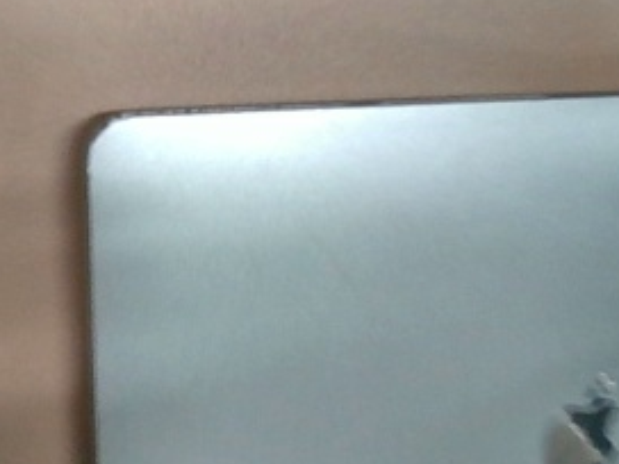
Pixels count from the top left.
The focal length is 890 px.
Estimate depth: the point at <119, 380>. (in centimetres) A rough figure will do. 22 cm.
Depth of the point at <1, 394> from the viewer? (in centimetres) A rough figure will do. 21 cm.
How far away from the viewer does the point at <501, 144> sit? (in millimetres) 249 mm.
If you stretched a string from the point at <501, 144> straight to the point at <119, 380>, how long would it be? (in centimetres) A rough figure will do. 12 cm.
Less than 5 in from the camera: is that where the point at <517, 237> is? No.
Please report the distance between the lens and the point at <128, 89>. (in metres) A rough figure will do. 0.20 m.
